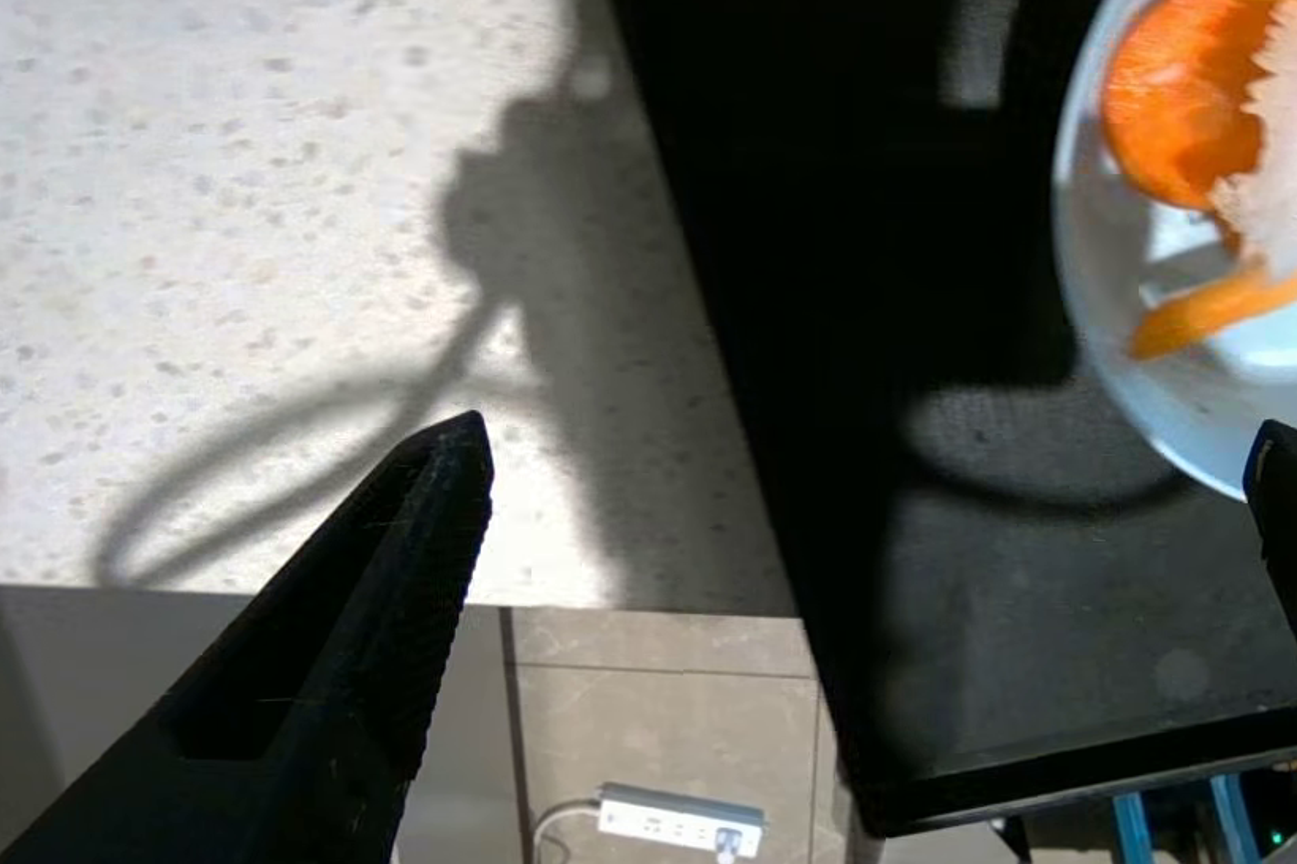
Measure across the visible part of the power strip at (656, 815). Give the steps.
True size ≈ 21.2 cm
Edge pixels: (600, 804), (762, 836)
Apparent size = √((762 − 600)² + (836 − 804)²) = 165 px
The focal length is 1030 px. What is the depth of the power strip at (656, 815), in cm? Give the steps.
Distance from the camera = focal length × true size ÷ apparent size = 1030 × 21.2 ÷ 165 = 132.3 cm
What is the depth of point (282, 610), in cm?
9.0
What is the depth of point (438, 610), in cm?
10.6
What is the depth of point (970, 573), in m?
0.250
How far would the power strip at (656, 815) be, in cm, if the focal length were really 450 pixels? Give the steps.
Distance from the camera = focal length × true size ÷ apparent size = 450 × 21.2 ÷ 165 = 57.8 cm
